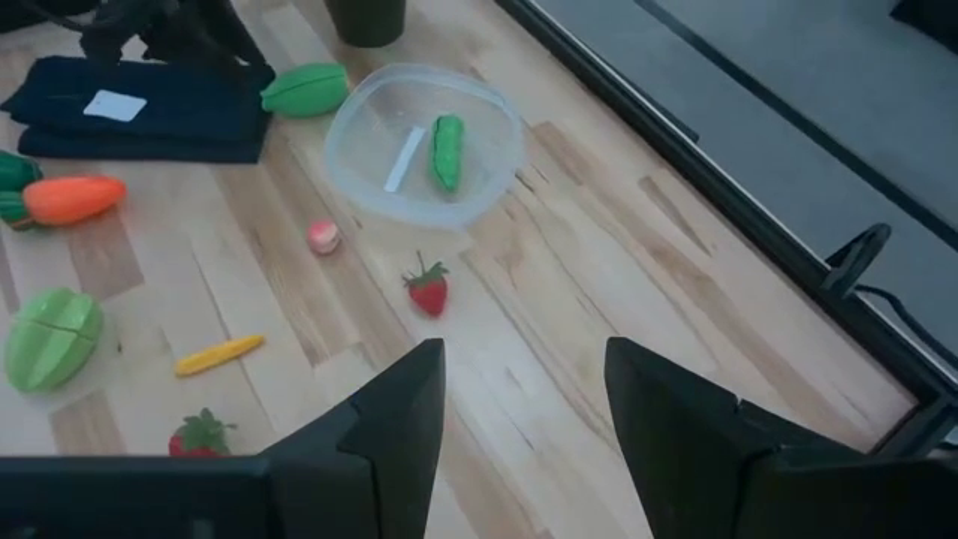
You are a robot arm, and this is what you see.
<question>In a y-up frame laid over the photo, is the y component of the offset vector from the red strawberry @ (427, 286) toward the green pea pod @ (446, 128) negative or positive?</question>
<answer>Positive.</answer>
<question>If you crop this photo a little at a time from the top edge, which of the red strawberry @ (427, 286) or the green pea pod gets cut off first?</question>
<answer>The green pea pod.</answer>
